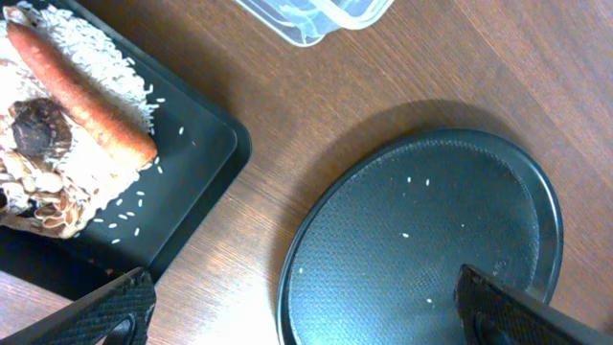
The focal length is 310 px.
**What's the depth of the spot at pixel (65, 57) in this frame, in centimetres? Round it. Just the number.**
22

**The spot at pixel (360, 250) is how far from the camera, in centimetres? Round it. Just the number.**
34

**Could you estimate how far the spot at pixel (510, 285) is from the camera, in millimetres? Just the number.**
402

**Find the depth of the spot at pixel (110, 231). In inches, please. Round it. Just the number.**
11

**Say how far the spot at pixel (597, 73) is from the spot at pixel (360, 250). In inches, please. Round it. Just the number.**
14

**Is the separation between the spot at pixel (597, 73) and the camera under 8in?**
No

